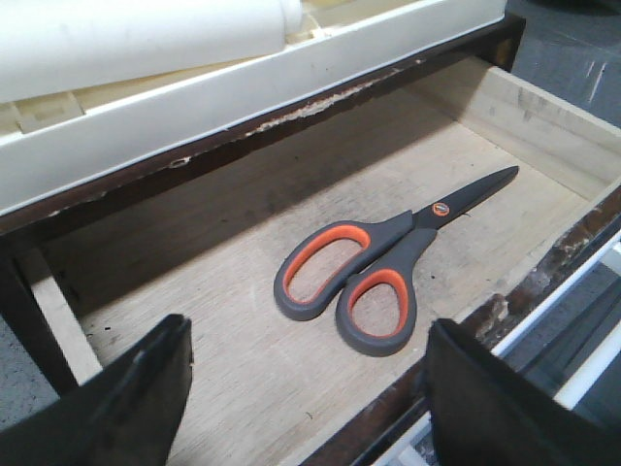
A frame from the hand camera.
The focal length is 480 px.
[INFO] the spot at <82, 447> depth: 63 mm
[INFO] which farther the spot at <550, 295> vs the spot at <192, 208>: the spot at <192, 208>
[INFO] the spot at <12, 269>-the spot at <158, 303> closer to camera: the spot at <12, 269>
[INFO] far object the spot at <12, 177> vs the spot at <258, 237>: the spot at <258, 237>
